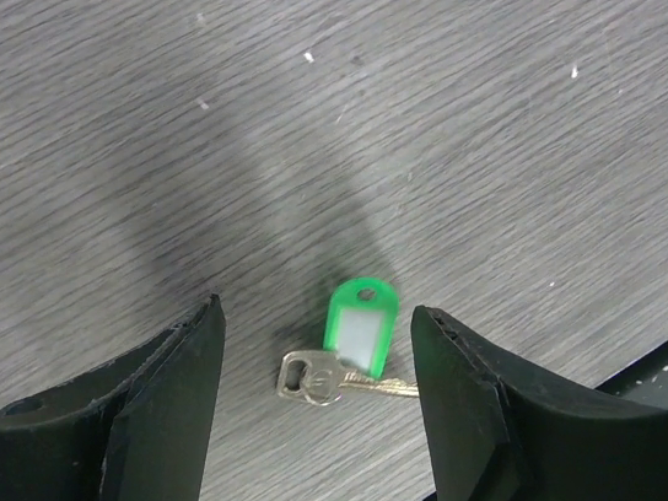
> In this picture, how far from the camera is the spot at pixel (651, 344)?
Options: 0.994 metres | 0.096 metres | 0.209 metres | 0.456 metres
0.209 metres
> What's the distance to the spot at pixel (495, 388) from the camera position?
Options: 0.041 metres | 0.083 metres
0.083 metres
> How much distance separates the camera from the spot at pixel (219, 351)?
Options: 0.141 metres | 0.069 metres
0.141 metres
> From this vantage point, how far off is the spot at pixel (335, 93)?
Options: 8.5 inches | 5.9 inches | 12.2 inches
5.9 inches
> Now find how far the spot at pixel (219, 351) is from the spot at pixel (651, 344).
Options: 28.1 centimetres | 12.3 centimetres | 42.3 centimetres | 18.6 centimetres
18.6 centimetres
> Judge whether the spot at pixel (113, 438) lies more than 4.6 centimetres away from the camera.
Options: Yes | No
Yes
